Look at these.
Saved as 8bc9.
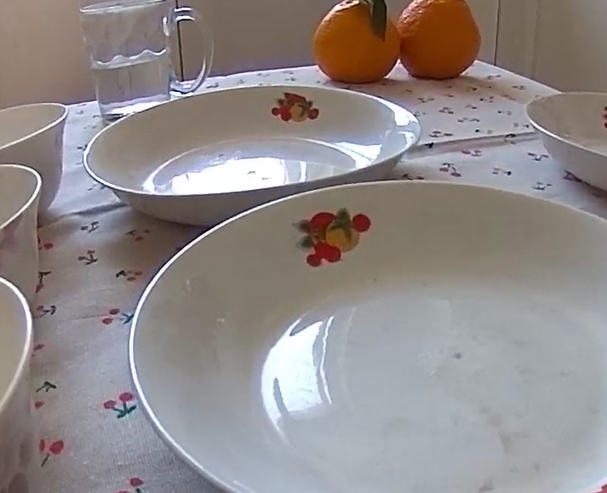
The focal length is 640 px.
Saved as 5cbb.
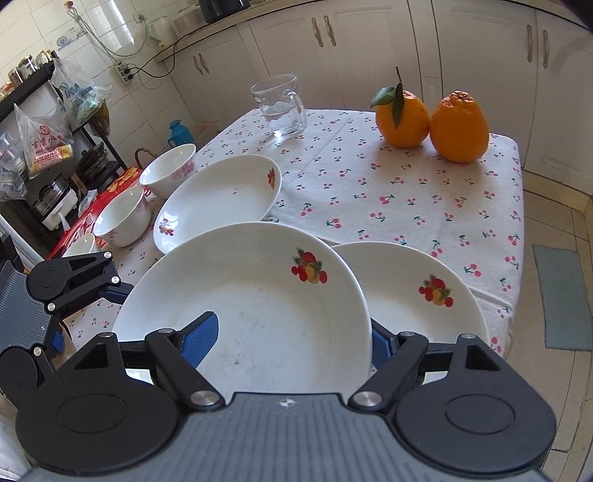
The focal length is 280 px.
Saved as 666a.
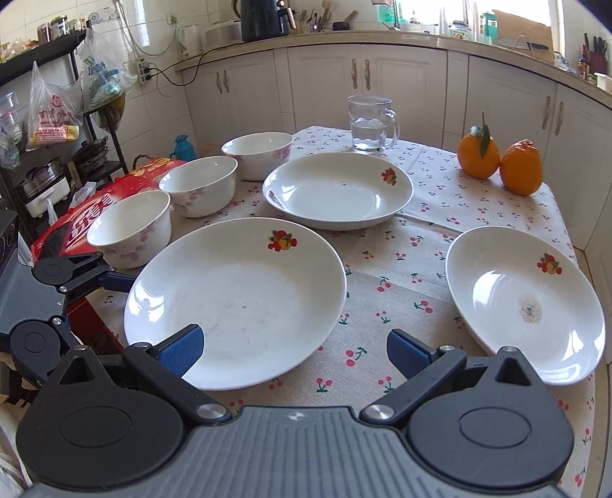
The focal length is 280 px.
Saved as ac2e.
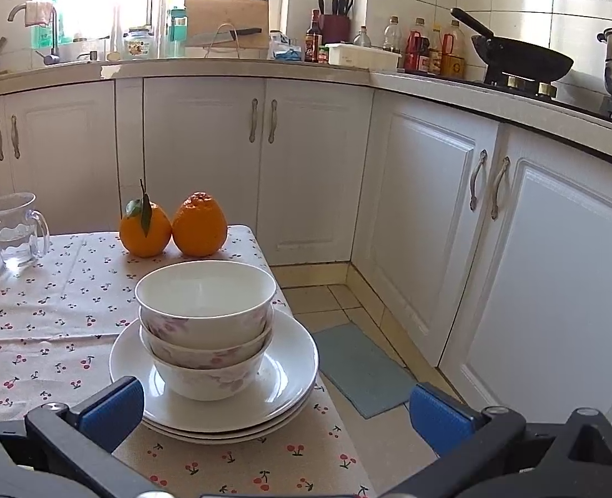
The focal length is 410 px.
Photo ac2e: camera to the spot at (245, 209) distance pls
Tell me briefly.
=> The camera is 138.8 centimetres from the spot at (245, 209).
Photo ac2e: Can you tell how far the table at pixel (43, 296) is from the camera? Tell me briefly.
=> Its depth is about 45.1 centimetres.
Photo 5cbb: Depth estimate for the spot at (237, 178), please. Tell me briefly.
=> It's roughly 37.6 centimetres from the lens.
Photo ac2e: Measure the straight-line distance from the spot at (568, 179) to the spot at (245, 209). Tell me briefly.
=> Just about 101.2 centimetres.
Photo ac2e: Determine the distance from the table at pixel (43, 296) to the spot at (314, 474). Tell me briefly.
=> roughly 40.1 centimetres
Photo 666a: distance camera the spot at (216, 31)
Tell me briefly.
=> Roughly 121.8 centimetres.
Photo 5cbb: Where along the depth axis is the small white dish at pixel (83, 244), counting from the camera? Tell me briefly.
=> The depth is 36.0 centimetres.
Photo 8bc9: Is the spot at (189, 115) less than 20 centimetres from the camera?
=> no
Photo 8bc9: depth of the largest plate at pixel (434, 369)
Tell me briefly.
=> Roughly 19.2 centimetres from the viewpoint.
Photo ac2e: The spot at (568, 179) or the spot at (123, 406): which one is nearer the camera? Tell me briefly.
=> The spot at (123, 406), it seems.
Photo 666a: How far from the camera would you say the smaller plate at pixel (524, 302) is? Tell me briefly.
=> 19.8 centimetres from the camera.
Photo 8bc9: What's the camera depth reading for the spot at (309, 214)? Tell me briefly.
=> Its depth is about 24.8 centimetres.
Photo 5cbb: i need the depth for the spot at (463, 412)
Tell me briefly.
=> 4.5 centimetres from the camera.
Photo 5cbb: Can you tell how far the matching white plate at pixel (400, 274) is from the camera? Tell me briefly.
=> 20.6 centimetres or so.
